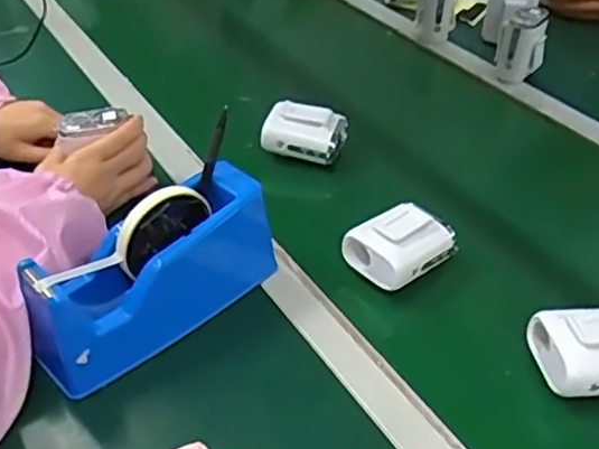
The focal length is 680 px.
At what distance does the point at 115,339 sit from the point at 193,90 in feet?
3.913

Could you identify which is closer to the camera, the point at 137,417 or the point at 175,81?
the point at 137,417

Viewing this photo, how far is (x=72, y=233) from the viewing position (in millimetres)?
563

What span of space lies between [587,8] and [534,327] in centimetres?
74.3

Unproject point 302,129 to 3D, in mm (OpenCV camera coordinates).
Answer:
(4, -103, 737)

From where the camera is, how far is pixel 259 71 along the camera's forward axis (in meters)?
1.636

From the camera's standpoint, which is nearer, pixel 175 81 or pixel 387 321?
pixel 387 321

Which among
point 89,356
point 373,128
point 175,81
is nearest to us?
point 89,356

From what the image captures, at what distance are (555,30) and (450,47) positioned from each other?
0.583 ft

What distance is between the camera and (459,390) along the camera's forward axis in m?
0.572

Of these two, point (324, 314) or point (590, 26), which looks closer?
point (324, 314)

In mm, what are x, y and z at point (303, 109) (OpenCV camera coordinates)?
(5, -127, 750)

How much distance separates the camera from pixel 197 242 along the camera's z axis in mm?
535

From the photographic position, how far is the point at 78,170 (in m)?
0.639

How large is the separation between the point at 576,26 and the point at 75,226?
0.852 meters

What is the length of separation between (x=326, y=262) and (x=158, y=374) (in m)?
0.265

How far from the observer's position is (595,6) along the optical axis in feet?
3.520

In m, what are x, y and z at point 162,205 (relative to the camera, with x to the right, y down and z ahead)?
(-0.104, -0.014, 0.520)

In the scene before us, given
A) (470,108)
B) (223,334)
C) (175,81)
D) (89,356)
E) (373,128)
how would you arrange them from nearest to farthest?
(89,356) < (223,334) < (470,108) < (373,128) < (175,81)

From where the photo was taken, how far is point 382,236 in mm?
590

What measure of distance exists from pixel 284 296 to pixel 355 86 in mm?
746

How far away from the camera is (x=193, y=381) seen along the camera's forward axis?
540 mm

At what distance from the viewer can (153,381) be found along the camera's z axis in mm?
534
